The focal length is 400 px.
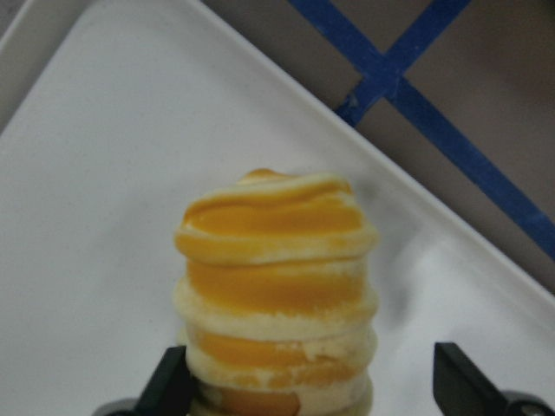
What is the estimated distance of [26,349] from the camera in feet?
0.538

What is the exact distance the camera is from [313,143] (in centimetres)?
14.7

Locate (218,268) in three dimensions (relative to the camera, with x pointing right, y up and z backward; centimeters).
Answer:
(-1.7, -1.6, -11.2)

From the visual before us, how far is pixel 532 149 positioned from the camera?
0.149 m

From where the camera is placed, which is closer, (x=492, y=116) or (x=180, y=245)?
(x=180, y=245)

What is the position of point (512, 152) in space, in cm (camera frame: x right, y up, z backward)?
(8.7, 2.1, -14.9)

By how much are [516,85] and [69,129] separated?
164 mm

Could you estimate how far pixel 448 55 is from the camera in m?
0.143

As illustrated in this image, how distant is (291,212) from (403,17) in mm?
84

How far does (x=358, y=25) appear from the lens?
0.142 m

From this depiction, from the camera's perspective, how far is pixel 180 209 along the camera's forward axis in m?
0.153

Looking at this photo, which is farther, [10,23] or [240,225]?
[10,23]

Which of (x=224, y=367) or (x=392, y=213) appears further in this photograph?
(x=392, y=213)

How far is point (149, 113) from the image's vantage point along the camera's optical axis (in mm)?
147

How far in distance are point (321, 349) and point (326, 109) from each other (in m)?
0.079

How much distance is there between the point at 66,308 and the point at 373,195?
12.9 cm

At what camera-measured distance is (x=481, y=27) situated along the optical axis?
141mm

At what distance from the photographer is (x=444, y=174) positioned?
151mm

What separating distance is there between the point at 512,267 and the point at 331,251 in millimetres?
81

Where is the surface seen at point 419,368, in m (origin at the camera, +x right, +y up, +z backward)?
(0.058, -0.065, -0.164)

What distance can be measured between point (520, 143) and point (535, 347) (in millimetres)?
83
